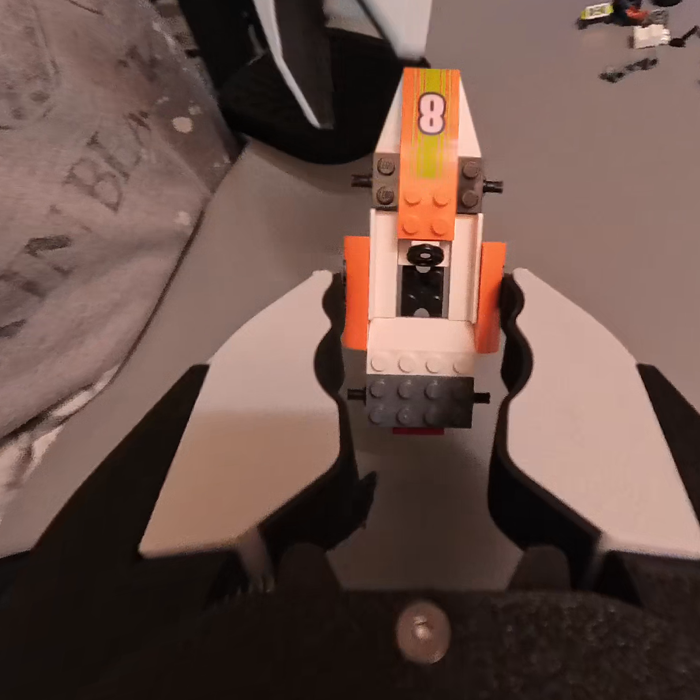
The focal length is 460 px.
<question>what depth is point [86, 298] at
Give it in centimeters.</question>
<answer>Roughly 27.2 cm.</answer>
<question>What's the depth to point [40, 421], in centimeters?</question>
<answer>Close to 28.1 cm.</answer>
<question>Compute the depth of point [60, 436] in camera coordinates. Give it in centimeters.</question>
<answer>That's 28.5 cm.</answer>
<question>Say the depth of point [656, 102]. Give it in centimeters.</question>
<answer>That's 25.1 cm.</answer>
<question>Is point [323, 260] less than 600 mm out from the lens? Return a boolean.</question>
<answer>true</answer>
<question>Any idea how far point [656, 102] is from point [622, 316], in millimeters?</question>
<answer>162 mm or so.</answer>
